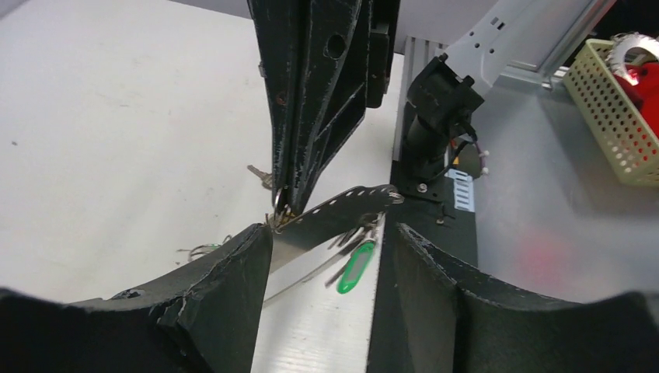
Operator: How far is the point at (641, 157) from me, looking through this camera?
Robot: Estimated at 52.2cm.
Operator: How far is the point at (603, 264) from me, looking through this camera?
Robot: Estimated at 46.8cm.
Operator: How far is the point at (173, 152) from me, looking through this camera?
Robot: Estimated at 46.0cm.
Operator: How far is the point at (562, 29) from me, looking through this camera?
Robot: Estimated at 61.8cm.
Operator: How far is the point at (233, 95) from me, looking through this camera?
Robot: Estimated at 53.2cm.
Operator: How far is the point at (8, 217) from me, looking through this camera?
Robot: Estimated at 38.2cm.
